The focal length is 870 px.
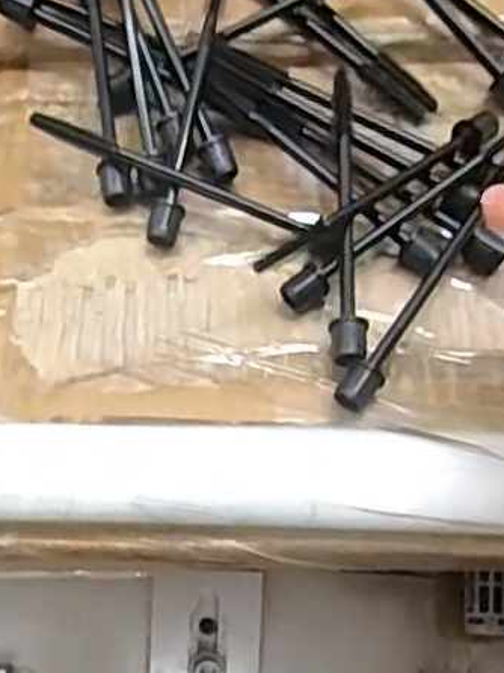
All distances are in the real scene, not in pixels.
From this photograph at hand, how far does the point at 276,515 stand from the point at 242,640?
88 mm

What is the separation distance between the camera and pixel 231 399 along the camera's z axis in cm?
24.5

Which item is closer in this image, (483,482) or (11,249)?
(483,482)

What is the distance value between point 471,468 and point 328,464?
1.45 inches

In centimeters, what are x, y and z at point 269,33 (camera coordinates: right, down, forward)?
(0.5, -9.9, 31.2)

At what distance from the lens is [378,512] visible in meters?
0.221

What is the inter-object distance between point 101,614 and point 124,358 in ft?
0.319

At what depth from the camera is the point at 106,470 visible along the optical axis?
219mm

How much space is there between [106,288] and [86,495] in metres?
0.072

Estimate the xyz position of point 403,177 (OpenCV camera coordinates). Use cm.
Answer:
(4.4, -4.6, 27.4)

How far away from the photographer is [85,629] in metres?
0.285

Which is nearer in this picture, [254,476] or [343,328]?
[254,476]

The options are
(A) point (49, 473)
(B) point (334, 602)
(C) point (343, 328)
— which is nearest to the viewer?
(A) point (49, 473)

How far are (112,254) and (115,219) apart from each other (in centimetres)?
1.2

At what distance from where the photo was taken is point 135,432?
225mm

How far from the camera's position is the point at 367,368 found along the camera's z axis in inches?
9.50

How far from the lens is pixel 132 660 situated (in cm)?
28.4

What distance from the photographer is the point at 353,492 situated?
22.1cm

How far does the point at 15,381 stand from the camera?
0.797ft

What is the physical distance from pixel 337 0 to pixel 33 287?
0.478ft

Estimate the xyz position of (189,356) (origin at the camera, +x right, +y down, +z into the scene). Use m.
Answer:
(-0.018, 0.006, 0.252)

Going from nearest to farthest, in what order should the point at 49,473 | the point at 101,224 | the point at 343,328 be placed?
the point at 49,473, the point at 343,328, the point at 101,224

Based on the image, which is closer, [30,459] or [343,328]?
[30,459]
